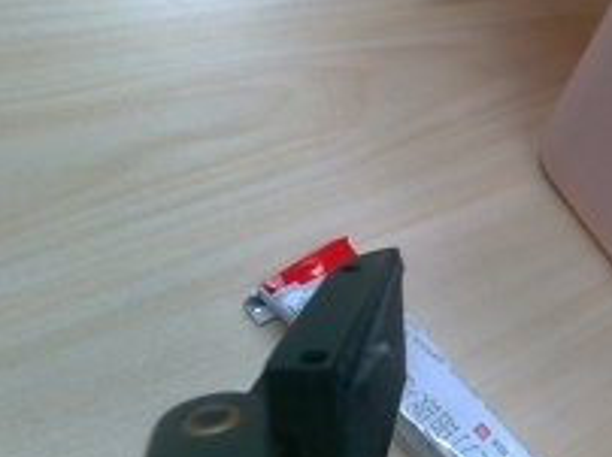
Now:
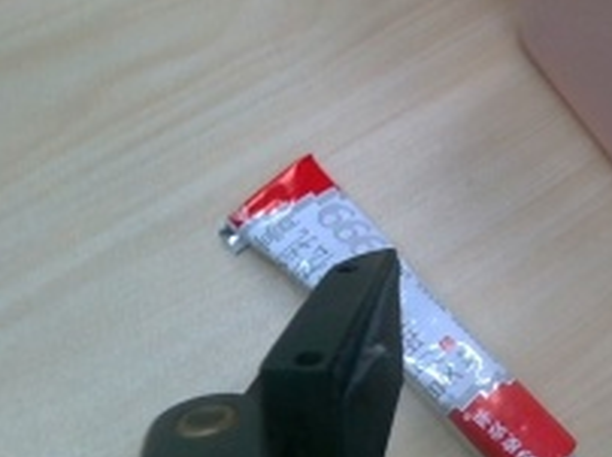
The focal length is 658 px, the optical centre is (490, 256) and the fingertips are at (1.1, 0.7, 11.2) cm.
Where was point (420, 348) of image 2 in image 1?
[456, 433]
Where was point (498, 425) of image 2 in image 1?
out of view
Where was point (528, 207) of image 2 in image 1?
[549, 314]
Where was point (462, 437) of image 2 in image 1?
out of view
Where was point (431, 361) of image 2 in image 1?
[467, 447]
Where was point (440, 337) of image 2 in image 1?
[475, 424]
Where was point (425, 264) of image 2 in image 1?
[455, 355]
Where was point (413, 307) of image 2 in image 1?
[447, 389]
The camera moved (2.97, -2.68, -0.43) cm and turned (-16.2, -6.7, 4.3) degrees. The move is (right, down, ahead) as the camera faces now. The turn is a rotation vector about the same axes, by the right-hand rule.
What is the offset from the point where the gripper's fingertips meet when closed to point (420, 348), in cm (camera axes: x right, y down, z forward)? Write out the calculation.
In image 1: (456, 433)
Lens distortion: small
Without the rotation = (456, 433) rotated by (16.2, 6.7, -4.3) degrees = (539, 242)
Parallax in x = 539 - 420 = 119 px
Pixels from centre = 539 - 490 = 49 px
Depth = (focal length · move right - pixels from centre · move ahead) / parallax = (658 · 2.97 - 49 · (-0.43)) / 119 = (1954.26 - (-21.07)) / 119 = 1975.33 / 119 = 16.6 cm
Right of the camera = (x - centre x) · depth / focal length = (420 - 490) · 16.6 / 658 = -1.8 cm
Down from the camera = (y - centre y) · depth / focal length = (348 - 256) · 16.6 / 658 = 2.3 cm
Offset = (right, down, depth) - fingertips = (-1.8, 2.3, 16.6) - (1.1, 0.7, 11.2) = (-2.9, 1.6, 5.4) cm
Would the fingertips close on that exact spot? no
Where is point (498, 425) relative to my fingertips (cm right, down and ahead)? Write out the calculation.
In image 1: out of view, so can't triangulate
Depth ≈ 16.4 cm
Right of the camera = (x - centre x) · depth / focal length = (498 - 490) · 16.4 / 658 = 0.2 cm
Down from the camera = (y - centre y) · depth / focal length = (425 - 256) · 16.4 / 658 = 4.2 cm
Offset = (right, down, depth) - fingertips = (0.2, 4.2, 16.4) - (1.1, 0.7, 11.2) = (-0.9, 3.5, 5.2) cm
Would the fingertips close on that exact spot? no
